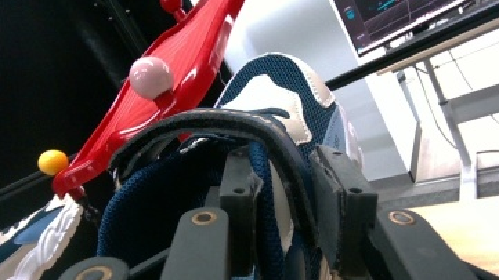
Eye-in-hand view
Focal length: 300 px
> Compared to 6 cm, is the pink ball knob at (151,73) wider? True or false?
false
